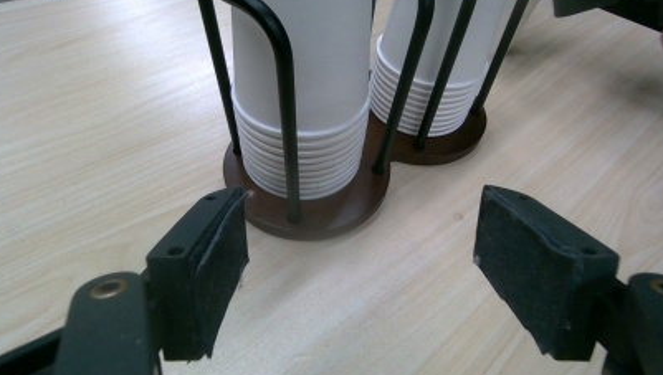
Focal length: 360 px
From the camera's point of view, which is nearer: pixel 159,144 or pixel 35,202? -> Pixel 35,202.
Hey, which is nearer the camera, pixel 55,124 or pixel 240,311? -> Pixel 240,311.
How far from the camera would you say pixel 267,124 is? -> Around 0.173 m.
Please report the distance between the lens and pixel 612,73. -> Around 0.348 m.
